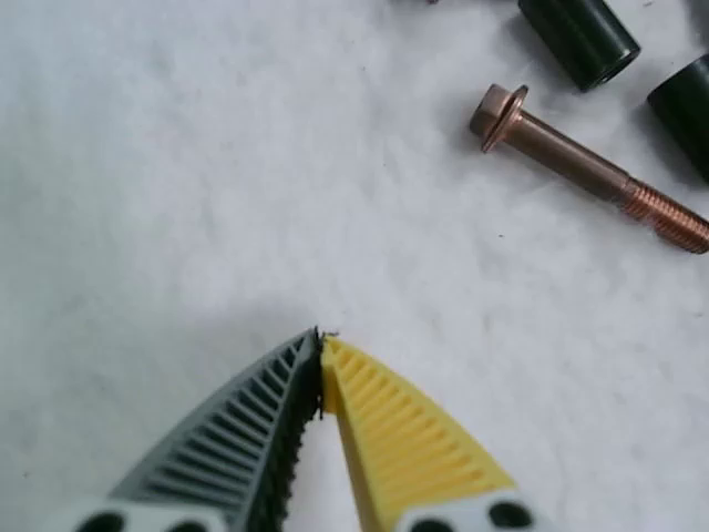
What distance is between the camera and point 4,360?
141 millimetres

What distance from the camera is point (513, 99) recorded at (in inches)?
5.31

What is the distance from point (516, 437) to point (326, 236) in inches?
2.98

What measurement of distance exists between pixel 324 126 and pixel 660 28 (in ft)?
0.34

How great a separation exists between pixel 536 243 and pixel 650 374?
46 millimetres

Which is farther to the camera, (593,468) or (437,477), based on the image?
(593,468)

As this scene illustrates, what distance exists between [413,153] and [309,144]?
31 mm

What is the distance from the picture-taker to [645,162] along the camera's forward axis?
143 millimetres

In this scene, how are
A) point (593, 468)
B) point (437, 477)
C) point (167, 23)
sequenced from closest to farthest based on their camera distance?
point (437, 477), point (593, 468), point (167, 23)

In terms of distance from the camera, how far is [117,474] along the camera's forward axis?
0.444 feet

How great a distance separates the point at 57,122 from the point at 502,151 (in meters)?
0.13

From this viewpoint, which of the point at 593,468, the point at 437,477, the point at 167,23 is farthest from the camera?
the point at 167,23

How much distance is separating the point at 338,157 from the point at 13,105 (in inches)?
3.99

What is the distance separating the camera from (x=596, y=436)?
13.4cm

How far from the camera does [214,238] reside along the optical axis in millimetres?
144

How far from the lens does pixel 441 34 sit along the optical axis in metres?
0.15

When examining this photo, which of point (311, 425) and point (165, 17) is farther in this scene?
point (165, 17)

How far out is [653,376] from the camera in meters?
0.14

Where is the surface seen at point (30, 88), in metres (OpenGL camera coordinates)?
(-0.100, 0.055, -0.154)

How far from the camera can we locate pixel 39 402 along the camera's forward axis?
0.14m

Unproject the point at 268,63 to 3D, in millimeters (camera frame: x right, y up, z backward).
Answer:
(-27, 61, -152)

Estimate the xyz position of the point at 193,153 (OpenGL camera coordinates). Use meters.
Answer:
(-0.048, 0.033, -0.148)

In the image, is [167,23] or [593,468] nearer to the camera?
[593,468]
